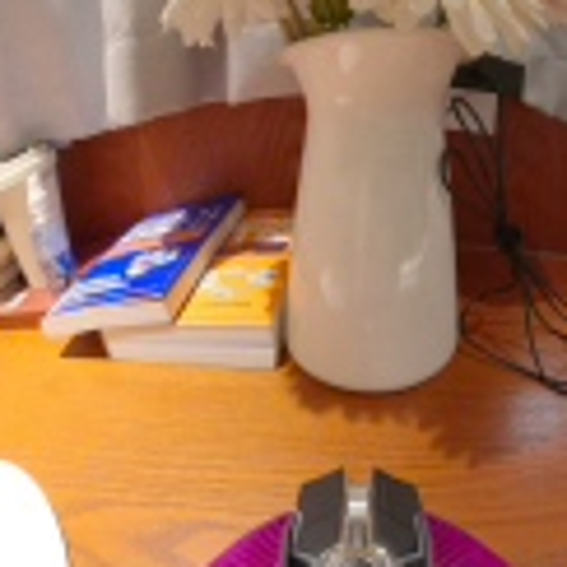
What depth does the camera see the spot at (485, 564) at (m)? Round it. Use a full sentence.

Looking through the camera, the spot at (485, 564) is about 0.08 m away.

The spot at (462, 243) — depth (m)? Round it. Tell me briefly.

The spot at (462, 243) is at a depth of 0.44 m.

Less than 0.9 m between the lens and the spot at (62, 197)? (yes/no)

yes

Tell me which of the spot at (481, 90) and the spot at (374, 118) is more distant from the lens. Use a full sentence.

Of the spot at (481, 90) and the spot at (374, 118), the more distant from the viewpoint is the spot at (481, 90).

What is the distance between the spot at (62, 197) and the spot at (481, 90), measured point to point (m)? Round it. Use a full sentence.

The distance from the spot at (62, 197) to the spot at (481, 90) is 0.51 m.

How far from the camera would you say the spot at (332, 160) is (m)? Round it. Use a full sentence.

The spot at (332, 160) appears at a camera distance of 0.22 m.

Check: the spot at (499, 95) nearer than 0.1 m to camera? (yes/no)

no

